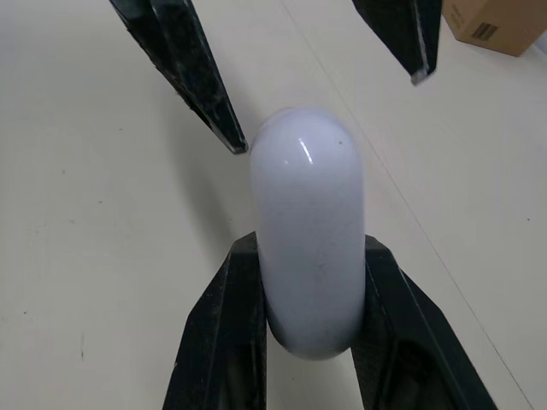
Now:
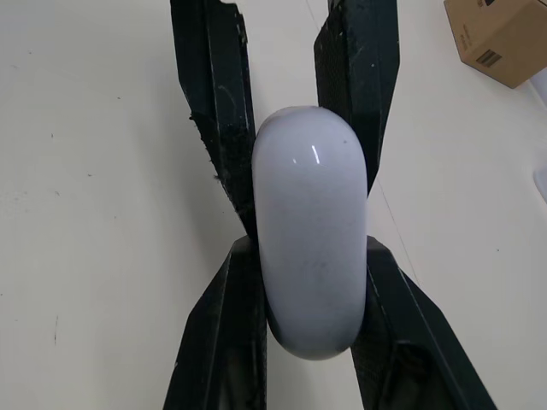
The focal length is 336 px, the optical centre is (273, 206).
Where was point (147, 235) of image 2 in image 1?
[159, 249]
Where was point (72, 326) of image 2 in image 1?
[97, 343]
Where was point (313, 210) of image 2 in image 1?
moved
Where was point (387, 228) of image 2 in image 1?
[402, 212]
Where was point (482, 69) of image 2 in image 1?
[480, 43]
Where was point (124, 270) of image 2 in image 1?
[141, 285]
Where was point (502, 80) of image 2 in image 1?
[504, 50]
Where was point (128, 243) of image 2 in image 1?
[142, 259]
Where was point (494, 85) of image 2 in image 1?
[496, 57]
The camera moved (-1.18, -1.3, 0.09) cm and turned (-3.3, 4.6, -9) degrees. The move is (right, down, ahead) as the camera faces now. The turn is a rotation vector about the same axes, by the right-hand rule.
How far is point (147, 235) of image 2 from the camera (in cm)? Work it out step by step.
In image 1: (159, 249)
Lens distortion: small
Corrected for the turn = (159, 249) rotated by (3.3, -4.6, 9) degrees = (125, 210)
Shift in y = 210 - 235 = -25 px
Pixels from centre = 210 - 206 = 4 px
Depth = (focal length · move down - pixels from centre · move ahead) / shift = (336 · (-1.3) - 4 · 0.09) / (-25) = (-436.8 - 0.36) / (-25) = -437.16 / (-25) = 17.5 cm
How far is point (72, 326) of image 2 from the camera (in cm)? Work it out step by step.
In image 1: (97, 343)
Lens distortion: small
Corrected for the turn = (97, 343) rotated by (3.3, -4.6, 9) degrees = (46, 295)
Shift in y = 295 - 326 = -31 px
Pixels from centre = 295 - 206 = 89 px
Depth = (focal length · move down - pixels from centre · move ahead) / shift = (336 · (-1.3) - 89 · 0.09) / (-31) = (-436.8 - 8.01) / (-31) = -444.81 / (-31) = 14.3 cm
